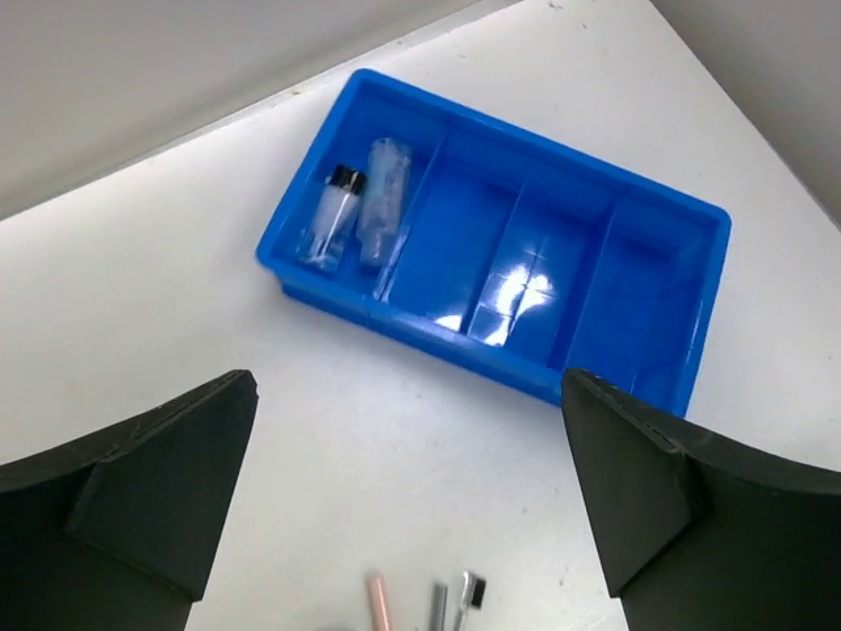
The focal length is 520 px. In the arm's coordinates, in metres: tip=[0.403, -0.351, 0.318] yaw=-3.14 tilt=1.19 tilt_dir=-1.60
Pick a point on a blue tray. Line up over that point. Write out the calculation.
Blue tray: pixel (542, 262)
Spot straight below the gripper: (389, 447)
Offset right in the picture ≈ 0.141 m
Offset up in the picture ≈ 0.170 m
Picture right, in the arm's axes = (cos(yaw), sin(yaw)) = (cos(-3.14), sin(-3.14)) = (-1.000, -0.002)
Picture up, in the arm's axes = (-sin(yaw), cos(yaw)) = (0.002, -1.000)
Move = offset right × picture right + offset up × picture up = 0.141 × (-1.000, -0.002) + 0.170 × (0.002, -1.000) = (-0.141, -0.170) m
Target = tip + move = (0.403, -0.351) + (-0.141, -0.170) = (0.262, -0.521) m
Distance to move = √((-0.141)² + (-0.170)²) = 0.221 m
Lined up already (within 0.02 m)? 0.221 ≥ 0.02, so no
